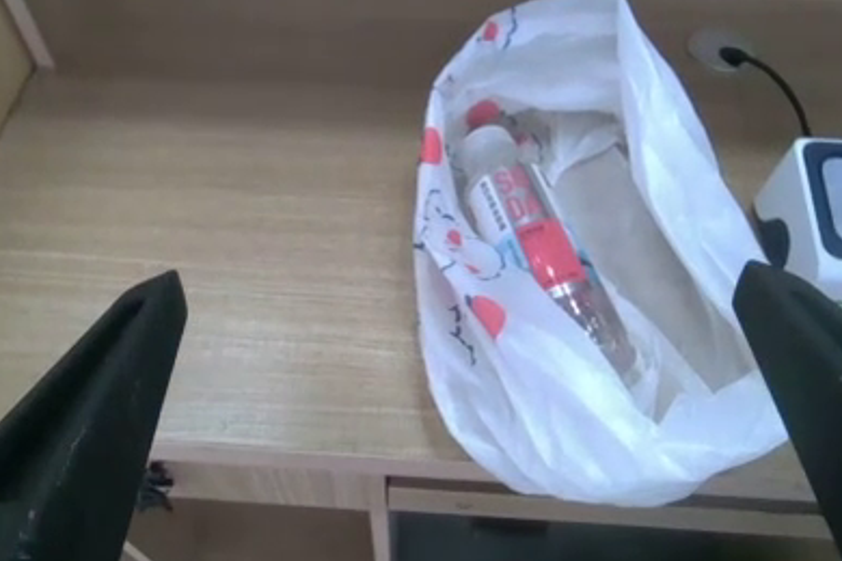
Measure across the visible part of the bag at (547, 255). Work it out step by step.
Real span: about 19.6 cm
Edges: (414, 273), (750, 229)
Apparent span = sqrt((750 - 414)^2 + (273 - 229)^2) = 339 px
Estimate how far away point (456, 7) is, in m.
0.624
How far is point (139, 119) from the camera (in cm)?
54.1
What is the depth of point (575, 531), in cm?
103.2
